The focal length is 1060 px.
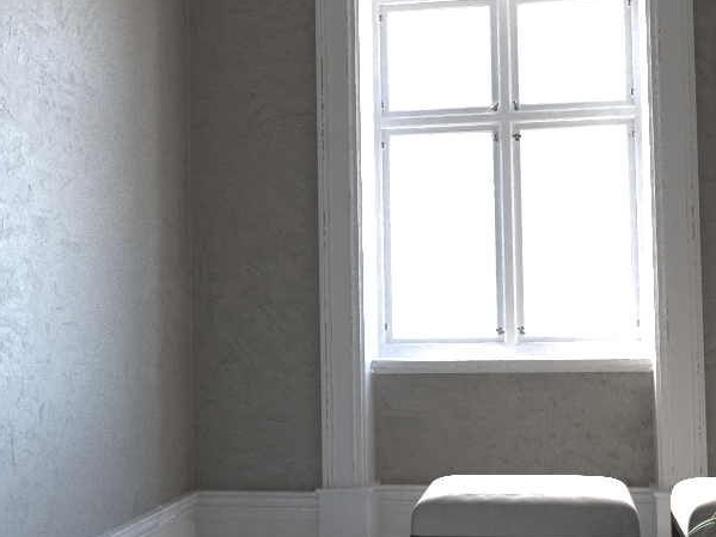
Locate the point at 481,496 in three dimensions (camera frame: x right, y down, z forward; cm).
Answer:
(45, 84, 388)

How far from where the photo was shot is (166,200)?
4938 mm

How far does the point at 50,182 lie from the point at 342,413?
1877 millimetres

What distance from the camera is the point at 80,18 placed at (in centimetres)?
409

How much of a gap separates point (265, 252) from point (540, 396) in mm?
1502

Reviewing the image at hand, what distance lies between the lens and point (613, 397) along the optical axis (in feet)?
16.5

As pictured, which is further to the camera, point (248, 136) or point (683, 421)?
point (248, 136)

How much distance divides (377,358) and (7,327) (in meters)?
2.27

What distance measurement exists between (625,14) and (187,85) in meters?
2.22

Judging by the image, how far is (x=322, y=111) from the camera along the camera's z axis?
201 inches

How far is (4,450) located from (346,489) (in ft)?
6.31

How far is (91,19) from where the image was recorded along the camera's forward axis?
4.18m

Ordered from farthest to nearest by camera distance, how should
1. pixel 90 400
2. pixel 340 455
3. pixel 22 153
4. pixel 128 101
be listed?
pixel 340 455, pixel 128 101, pixel 90 400, pixel 22 153

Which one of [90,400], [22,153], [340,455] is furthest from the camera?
[340,455]

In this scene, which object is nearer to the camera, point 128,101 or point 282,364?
point 128,101

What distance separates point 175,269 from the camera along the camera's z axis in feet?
16.5

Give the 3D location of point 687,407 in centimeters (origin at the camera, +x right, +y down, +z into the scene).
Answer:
(148, 62, 474)

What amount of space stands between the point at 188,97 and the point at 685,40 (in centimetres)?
239

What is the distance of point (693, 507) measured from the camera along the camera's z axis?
3.72 m

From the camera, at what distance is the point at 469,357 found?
5323mm

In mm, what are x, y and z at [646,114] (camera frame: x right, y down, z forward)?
(1357, -726, 4958)

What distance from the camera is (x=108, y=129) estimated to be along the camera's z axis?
170 inches

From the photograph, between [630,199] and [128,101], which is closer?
[128,101]
